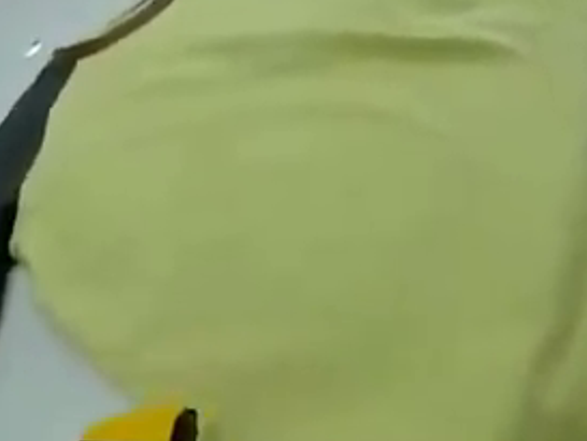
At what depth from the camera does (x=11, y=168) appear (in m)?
0.247

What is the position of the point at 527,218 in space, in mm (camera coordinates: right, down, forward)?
(84, -1, 150)

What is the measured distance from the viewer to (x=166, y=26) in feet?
1.020

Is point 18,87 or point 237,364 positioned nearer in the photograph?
point 237,364

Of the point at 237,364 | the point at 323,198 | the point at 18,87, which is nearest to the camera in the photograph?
the point at 237,364

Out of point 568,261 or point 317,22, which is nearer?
point 568,261

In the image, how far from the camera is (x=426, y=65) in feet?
0.713

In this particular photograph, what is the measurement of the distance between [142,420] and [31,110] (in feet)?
0.893

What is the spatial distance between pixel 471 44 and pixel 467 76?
0.033m

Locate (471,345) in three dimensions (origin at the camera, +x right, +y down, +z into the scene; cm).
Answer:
(5.3, 3.9, 12.8)

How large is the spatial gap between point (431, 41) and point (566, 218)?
13.3 cm

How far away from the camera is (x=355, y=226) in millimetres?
165

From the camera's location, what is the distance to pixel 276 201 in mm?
181

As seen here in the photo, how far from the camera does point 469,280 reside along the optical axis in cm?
14.1

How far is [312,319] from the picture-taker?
0.480 feet

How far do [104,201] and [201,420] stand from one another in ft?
0.374

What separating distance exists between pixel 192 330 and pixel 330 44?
0.174 m

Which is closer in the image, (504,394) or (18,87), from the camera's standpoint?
(504,394)

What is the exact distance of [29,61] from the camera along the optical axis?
0.368 m

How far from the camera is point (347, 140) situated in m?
0.193

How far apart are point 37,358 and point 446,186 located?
0.602 feet

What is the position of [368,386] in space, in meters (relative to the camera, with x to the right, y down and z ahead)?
(0.021, 0.049, 0.129)

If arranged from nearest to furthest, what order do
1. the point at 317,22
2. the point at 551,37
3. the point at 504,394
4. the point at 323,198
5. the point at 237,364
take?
the point at 504,394 → the point at 237,364 → the point at 323,198 → the point at 551,37 → the point at 317,22
